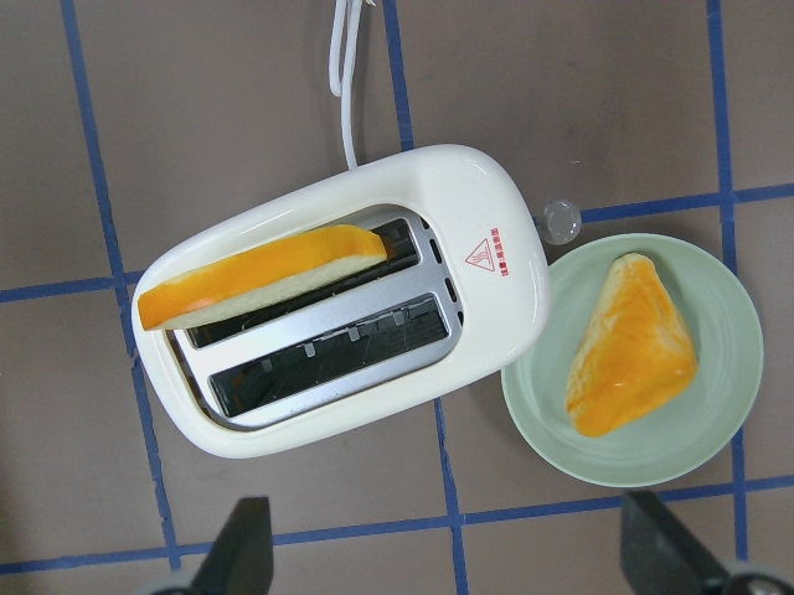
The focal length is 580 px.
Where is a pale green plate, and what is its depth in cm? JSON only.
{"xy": [720, 446], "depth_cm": 44.8}
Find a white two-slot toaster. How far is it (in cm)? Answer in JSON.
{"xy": [496, 310], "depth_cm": 29.8}
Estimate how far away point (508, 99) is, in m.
0.44
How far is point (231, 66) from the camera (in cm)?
43.8
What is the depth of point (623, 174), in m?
0.44
